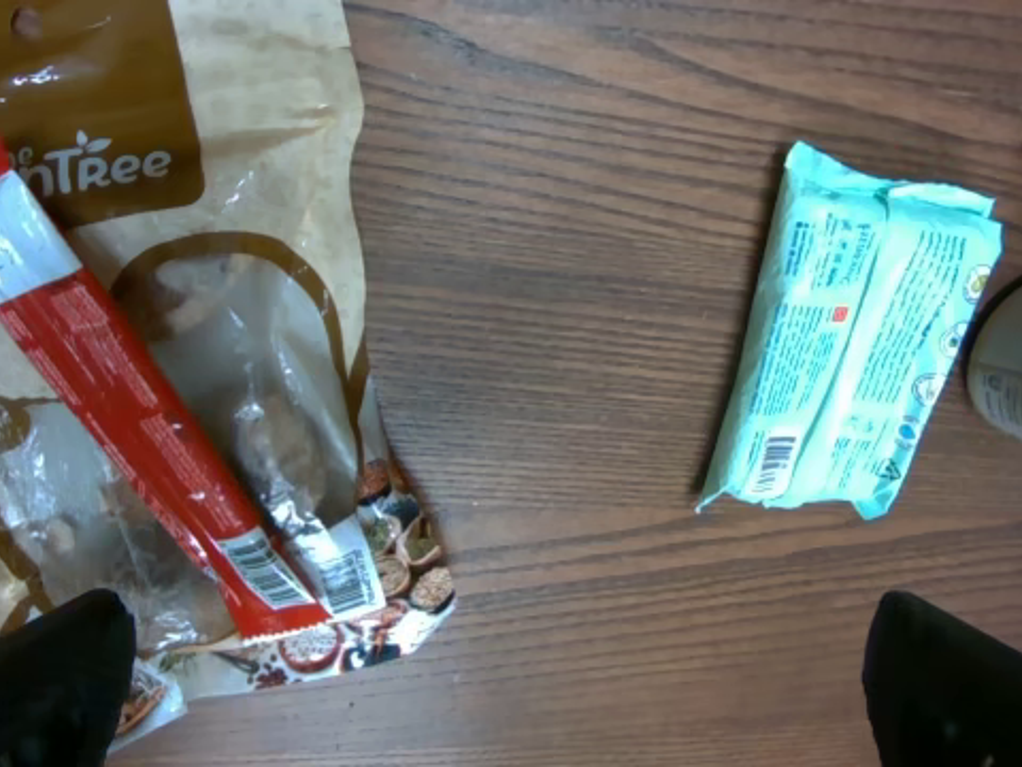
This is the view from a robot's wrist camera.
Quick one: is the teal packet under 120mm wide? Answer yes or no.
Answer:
Yes.
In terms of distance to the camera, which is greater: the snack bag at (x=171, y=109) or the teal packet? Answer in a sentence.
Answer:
Between the teal packet and the snack bag at (x=171, y=109), the one that lies farther from the camera is the teal packet.
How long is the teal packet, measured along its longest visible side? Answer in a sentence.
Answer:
At its longest, the teal packet measures roughly 115mm.
